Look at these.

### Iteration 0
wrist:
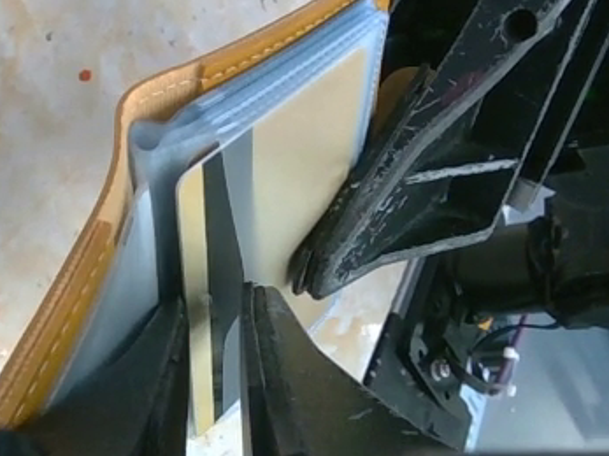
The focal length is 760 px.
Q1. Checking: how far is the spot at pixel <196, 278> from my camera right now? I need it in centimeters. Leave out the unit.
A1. 13.4


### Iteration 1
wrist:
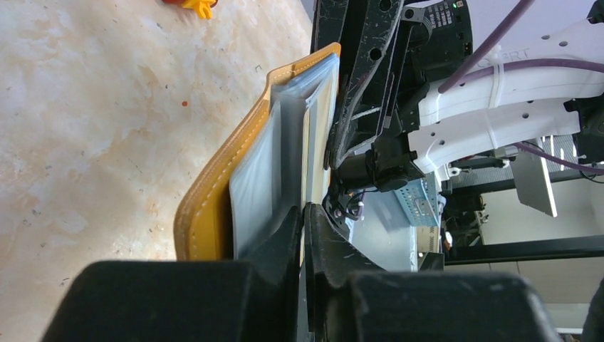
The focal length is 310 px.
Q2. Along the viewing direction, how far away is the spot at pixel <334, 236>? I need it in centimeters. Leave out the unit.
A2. 10.2

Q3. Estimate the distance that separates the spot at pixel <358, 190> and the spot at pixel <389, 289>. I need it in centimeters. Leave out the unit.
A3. 52.6


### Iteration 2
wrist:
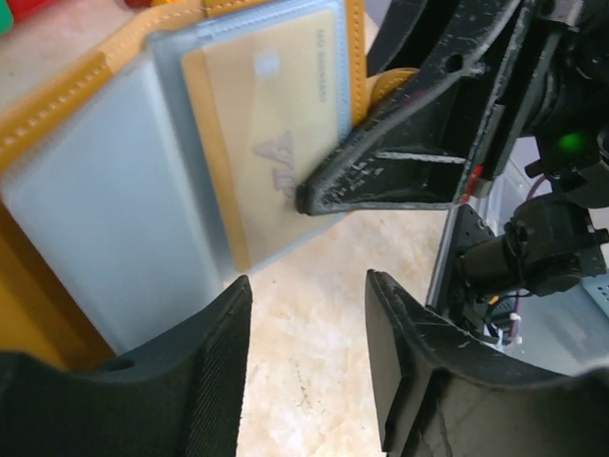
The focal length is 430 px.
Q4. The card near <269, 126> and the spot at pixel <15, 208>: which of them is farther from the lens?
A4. card near <269, 126>

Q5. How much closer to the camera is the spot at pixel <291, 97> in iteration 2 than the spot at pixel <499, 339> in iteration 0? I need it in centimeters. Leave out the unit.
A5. 43.3


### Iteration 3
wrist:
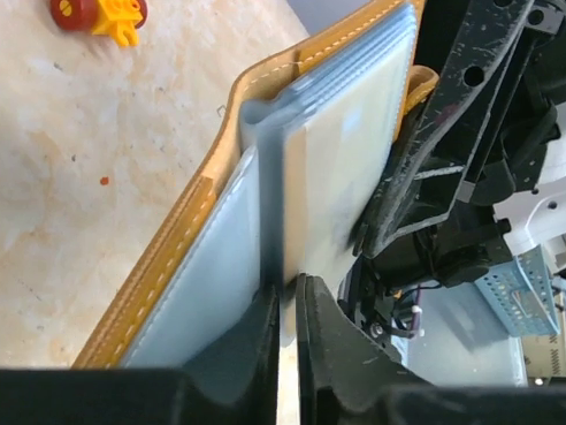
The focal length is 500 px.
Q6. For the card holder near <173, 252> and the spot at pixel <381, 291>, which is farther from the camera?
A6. spot at pixel <381, 291>

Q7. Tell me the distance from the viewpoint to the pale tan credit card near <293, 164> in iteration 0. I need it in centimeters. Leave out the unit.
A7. 15.1

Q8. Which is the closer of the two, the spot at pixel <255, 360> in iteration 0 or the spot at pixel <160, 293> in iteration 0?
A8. spot at pixel <255, 360> in iteration 0

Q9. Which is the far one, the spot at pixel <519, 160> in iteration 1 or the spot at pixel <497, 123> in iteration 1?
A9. spot at pixel <519, 160> in iteration 1

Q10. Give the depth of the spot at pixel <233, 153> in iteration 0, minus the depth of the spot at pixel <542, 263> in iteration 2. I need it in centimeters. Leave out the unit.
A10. -26.8

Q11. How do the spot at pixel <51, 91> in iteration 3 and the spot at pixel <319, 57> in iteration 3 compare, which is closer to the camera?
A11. spot at pixel <319, 57> in iteration 3

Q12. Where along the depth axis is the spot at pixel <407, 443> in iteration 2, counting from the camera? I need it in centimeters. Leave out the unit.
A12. 8.9

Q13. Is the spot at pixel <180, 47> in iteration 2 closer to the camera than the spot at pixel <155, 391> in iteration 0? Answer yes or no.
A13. No.

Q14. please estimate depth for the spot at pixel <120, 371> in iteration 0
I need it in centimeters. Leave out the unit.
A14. 9.8

